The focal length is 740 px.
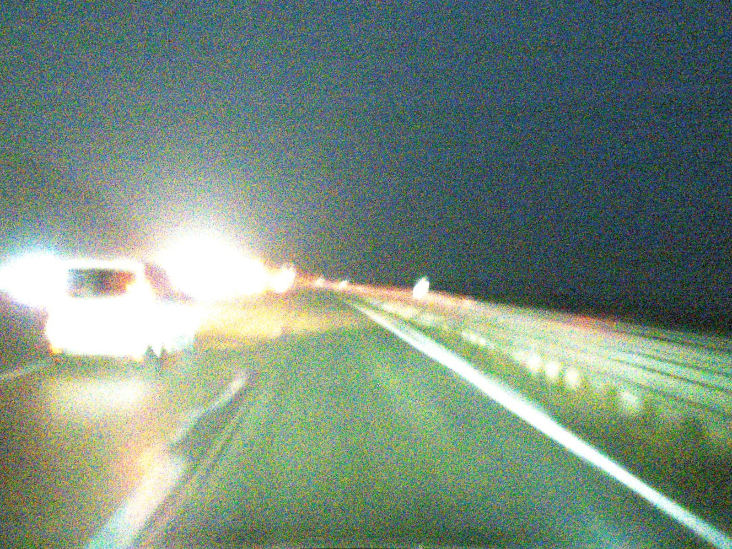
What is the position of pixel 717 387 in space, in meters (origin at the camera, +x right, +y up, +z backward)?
(3.10, -0.95, -6.61)

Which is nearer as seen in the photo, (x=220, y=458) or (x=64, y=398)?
(x=220, y=458)

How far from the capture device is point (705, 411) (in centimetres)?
673

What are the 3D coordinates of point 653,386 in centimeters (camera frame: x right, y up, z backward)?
(304, -113, -791)

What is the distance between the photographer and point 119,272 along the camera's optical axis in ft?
35.2

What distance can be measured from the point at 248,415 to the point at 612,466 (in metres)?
3.76

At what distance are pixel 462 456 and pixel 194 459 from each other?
2.33 m

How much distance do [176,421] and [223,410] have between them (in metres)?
0.69

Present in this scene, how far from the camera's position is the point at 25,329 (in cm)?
1051

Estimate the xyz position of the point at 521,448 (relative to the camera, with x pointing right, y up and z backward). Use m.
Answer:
(1.48, -1.57, -7.07)

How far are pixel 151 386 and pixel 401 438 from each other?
15.6ft

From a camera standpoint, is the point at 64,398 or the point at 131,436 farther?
the point at 64,398

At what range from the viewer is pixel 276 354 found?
15234 millimetres

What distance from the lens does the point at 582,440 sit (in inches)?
288

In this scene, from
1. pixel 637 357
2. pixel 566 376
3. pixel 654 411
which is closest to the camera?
pixel 637 357

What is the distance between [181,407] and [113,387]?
7.12ft

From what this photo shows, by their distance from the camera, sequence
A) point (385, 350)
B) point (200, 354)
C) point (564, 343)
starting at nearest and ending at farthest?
point (564, 343), point (200, 354), point (385, 350)

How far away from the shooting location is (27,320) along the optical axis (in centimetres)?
1055

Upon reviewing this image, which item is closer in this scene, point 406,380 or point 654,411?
point 654,411

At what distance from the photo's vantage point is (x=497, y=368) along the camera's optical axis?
1311cm

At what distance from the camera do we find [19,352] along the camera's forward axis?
10379 mm

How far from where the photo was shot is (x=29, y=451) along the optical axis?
6564 mm

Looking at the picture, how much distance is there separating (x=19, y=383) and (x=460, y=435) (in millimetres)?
6578
